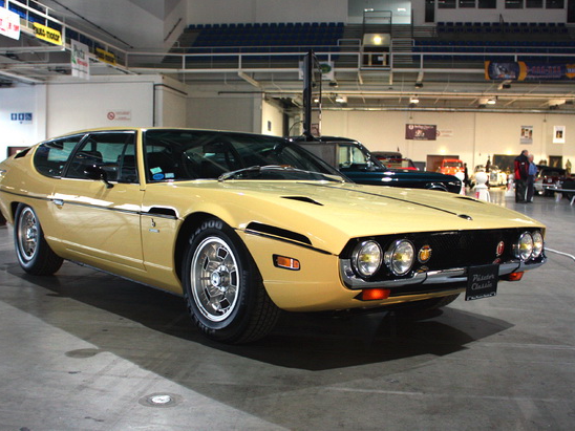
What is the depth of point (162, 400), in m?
2.27
